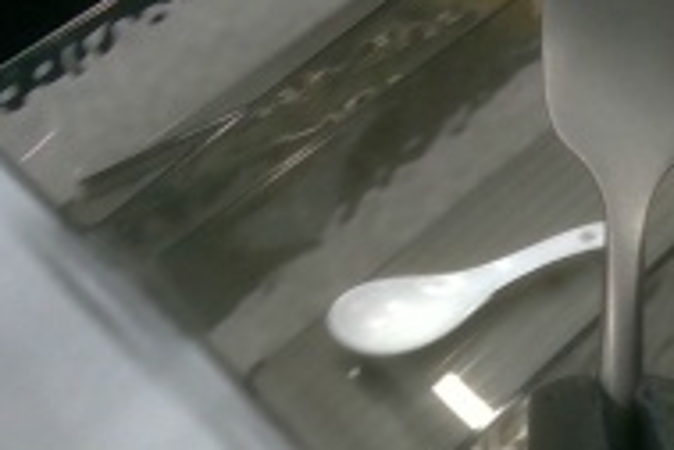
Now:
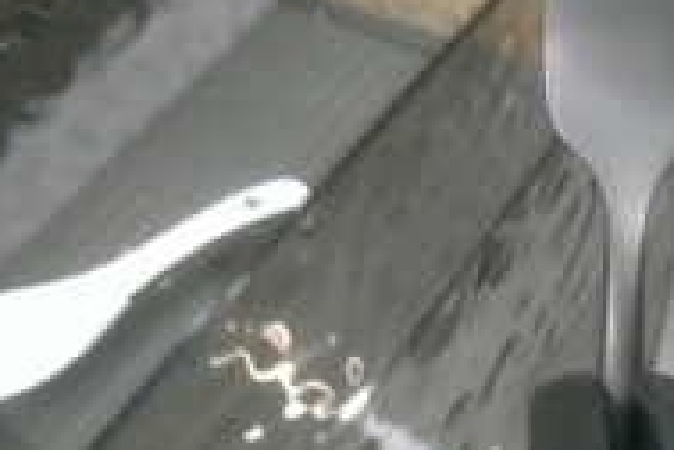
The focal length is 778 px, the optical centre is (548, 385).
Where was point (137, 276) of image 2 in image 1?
[495, 281]
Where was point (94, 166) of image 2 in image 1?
[460, 194]
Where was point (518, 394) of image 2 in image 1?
out of view
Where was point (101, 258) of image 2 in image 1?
[464, 264]
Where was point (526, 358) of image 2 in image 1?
out of view
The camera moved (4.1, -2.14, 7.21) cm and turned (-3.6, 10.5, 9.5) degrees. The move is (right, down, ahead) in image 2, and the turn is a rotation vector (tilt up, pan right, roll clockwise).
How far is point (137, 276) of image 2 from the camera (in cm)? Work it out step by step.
Same point in image 1: (495, 281)
Lens distortion: small
With the camera's turn undone = (495, 281) rotated by (3.6, -10.5, -9.5) degrees = (326, 249)
Parallax in x = 326 − 137 = 189 px
Pixels from centre = 326 − 548 = -222 px
Depth = (focal length × move right − pixels from centre × move ahead) / parallax = (778 × 4.1 − (-222) × 7.21) / 189 = (3189.8 − (-1600.62)) / 189 = 4790.42 / 189 = 25.3 cm
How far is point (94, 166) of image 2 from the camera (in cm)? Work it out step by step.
Same point in image 1: (460, 194)
Lens distortion: small
With the camera's turn undone = (460, 194) rotated by (3.6, -10.5, -9.5) degrees = (271, 163)
Parallax in x = 271 − 94 = 177 px
Pixels from centre = 271 − 548 = -277 px
Depth = (focal length × move right − pixels from centre × move ahead) / parallax = (778 × 4.1 − (-277) × 7.21) / 177 = (3189.8 − (-1997.17)) / 177 = 5186.97 / 177 = 29.3 cm
